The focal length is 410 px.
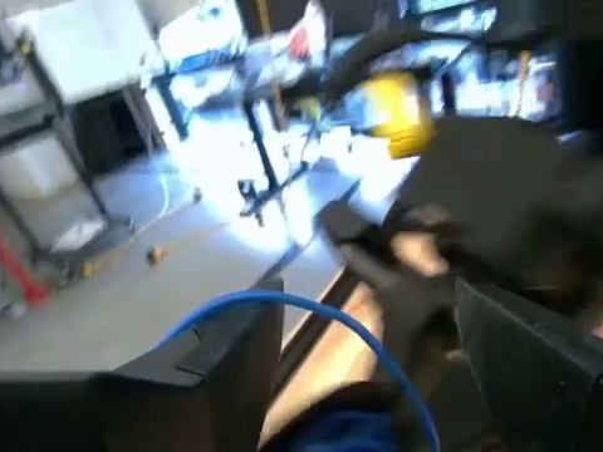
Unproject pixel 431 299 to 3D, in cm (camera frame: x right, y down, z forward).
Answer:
(4.8, 2.7, 14.6)

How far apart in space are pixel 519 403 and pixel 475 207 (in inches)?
1.90

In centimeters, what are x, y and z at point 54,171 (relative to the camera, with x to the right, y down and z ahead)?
(-226.7, -50.3, 384.9)

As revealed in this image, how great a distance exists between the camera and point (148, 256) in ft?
9.05

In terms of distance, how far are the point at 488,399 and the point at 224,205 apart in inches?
127.09

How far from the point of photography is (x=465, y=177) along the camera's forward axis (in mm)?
107

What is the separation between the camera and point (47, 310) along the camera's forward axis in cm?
251.4

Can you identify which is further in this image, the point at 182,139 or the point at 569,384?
the point at 182,139

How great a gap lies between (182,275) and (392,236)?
2.40 m

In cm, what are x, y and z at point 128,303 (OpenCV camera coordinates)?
(-97.1, 43.6, 233.5)

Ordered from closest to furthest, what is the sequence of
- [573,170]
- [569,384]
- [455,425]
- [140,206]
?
[569,384]
[573,170]
[455,425]
[140,206]

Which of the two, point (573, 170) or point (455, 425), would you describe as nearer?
point (573, 170)

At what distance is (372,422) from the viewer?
0.13 metres

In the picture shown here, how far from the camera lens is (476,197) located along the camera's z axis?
0.338 ft

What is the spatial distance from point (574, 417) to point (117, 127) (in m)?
4.68

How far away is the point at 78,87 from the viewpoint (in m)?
3.78

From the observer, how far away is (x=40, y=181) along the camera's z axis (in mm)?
3811

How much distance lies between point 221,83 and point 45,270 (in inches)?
72.87

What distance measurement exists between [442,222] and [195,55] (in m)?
4.29

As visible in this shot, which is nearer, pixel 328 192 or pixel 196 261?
pixel 196 261

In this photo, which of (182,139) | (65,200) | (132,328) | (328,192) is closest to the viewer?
(132,328)

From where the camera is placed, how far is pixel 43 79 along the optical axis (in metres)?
2.92

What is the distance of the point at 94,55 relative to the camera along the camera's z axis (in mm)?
3799
